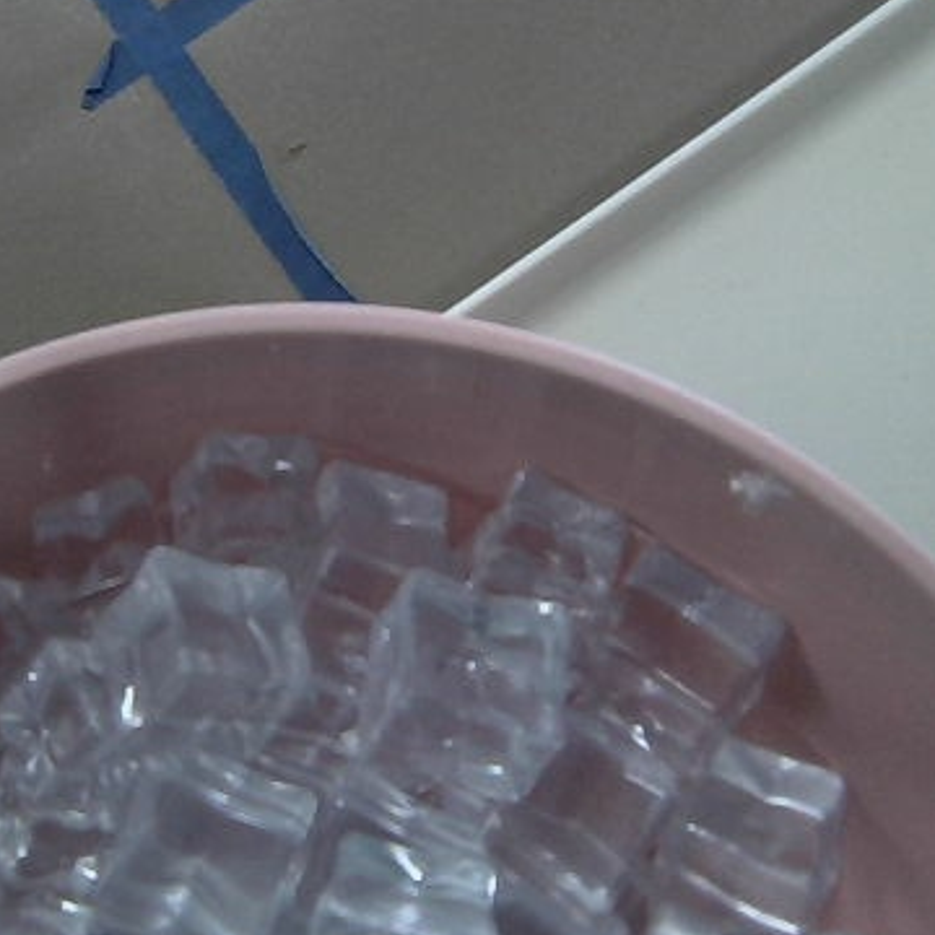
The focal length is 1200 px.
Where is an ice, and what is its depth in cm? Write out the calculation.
Position in the image: (362, 920)
Opposite edges: (320, 896), (492, 896)
Apparent size = 492 - 320 = 172 px
True size ≈ 2.3 cm
Distance from the camera = focal length * true size / apparent size = 1200 * 2.3 / 172 = 16.0 cm
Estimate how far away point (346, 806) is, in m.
0.169
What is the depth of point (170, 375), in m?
0.159
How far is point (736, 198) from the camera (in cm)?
24.0
